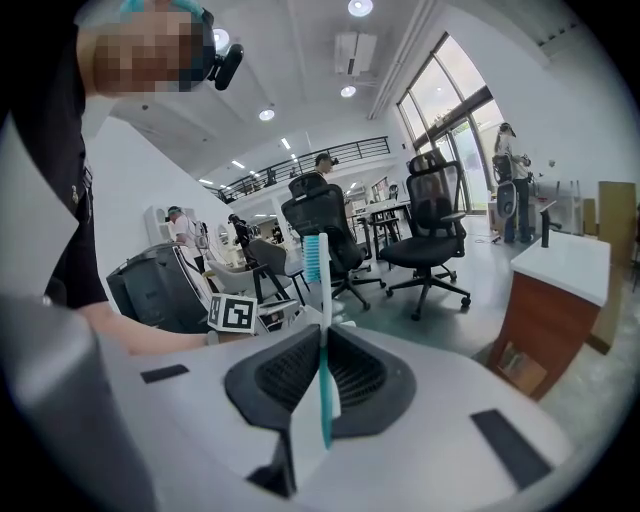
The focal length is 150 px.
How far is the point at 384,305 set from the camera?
1.166 metres

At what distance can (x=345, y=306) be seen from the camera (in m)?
1.334

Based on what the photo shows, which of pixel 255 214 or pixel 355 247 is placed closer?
pixel 355 247

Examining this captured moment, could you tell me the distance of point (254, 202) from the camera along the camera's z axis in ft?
18.977

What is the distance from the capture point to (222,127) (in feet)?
13.312

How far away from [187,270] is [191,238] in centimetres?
71.1

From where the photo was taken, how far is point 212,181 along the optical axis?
17.503 feet

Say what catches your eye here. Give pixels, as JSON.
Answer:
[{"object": "teal-and-white toothbrush", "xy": [323, 301]}]

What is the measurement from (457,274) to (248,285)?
70.55 inches

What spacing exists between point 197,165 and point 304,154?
450.6 centimetres

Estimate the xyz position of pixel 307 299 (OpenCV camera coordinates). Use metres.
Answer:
(-0.193, 0.562, 1.687)

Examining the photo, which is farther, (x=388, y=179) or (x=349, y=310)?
(x=388, y=179)

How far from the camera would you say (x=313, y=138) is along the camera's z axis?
17.749 feet

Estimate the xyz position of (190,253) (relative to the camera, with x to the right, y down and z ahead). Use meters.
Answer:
(-1.392, 0.027, 1.267)

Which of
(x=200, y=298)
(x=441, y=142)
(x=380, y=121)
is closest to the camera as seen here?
(x=200, y=298)

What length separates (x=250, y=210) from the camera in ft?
19.657

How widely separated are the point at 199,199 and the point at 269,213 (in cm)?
347.5

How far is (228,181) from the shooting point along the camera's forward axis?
5.706 meters
